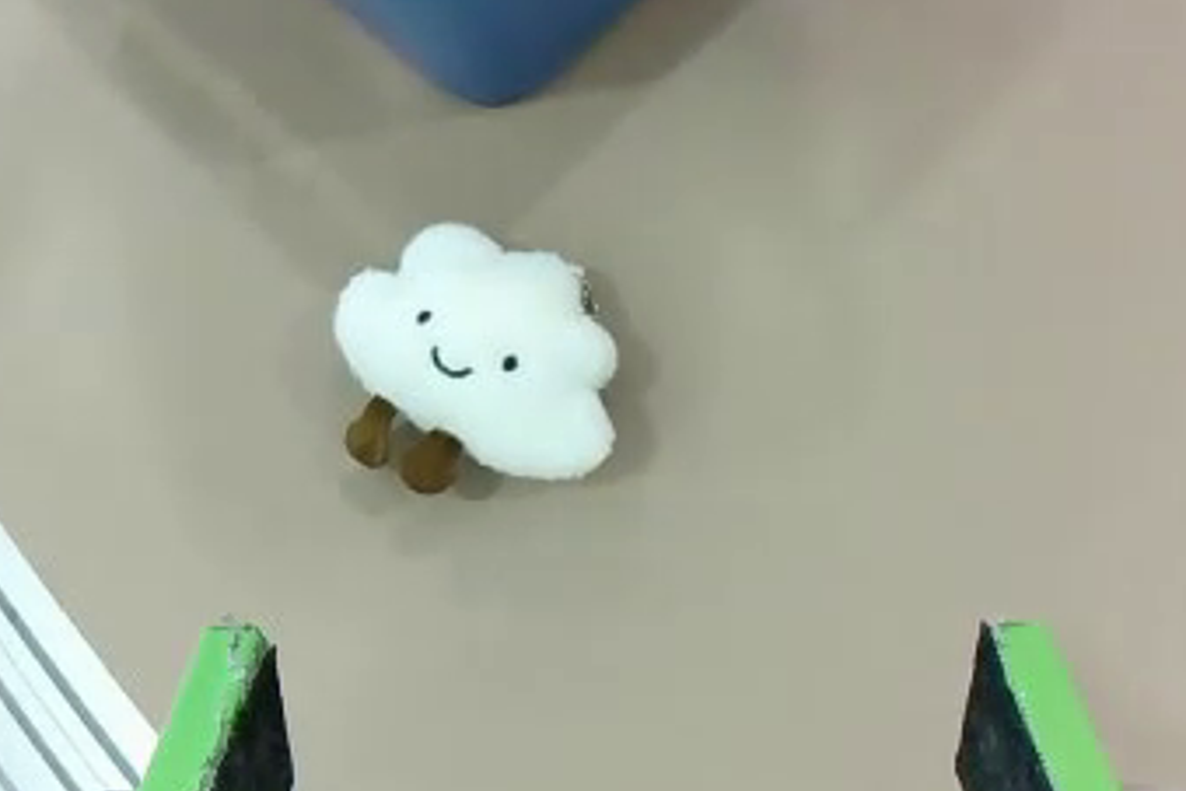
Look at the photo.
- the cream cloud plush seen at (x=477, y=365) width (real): 2.5 inches
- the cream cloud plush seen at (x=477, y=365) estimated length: 3.8 inches
